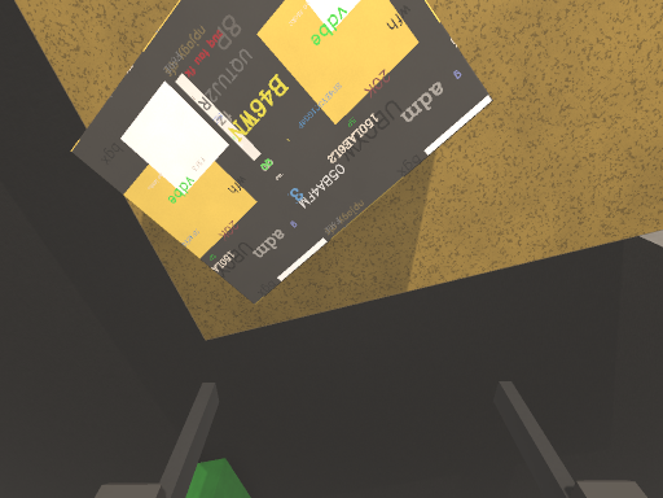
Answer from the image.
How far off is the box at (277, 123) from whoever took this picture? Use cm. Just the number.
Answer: 17.5
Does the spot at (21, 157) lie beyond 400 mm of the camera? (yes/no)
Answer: Yes.
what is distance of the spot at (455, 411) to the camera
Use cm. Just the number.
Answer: 123.5
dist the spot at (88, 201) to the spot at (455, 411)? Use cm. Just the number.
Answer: 138.4
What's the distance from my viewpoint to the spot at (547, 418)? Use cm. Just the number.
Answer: 124.3
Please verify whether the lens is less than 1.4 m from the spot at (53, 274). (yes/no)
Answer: Yes.
